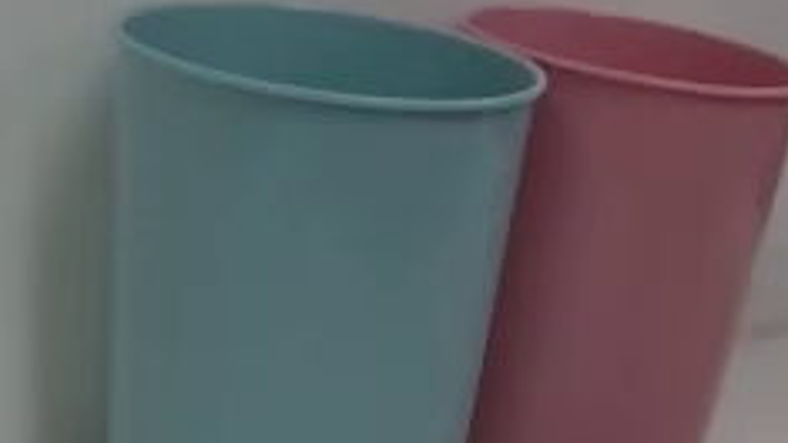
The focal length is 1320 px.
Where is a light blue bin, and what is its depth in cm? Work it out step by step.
Pixel: (303, 283)
Edges: (117, 294), (481, 355)
Span in the image = √((481 - 117)² + (355 - 294)²) = 369 px
Physical span ≈ 13.8 cm
Depth = focal length × physical span / span in the image = 1320 × 13.8 / 369 = 49.4 cm
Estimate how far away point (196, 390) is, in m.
0.472
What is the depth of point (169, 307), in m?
0.465
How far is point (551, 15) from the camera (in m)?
0.654
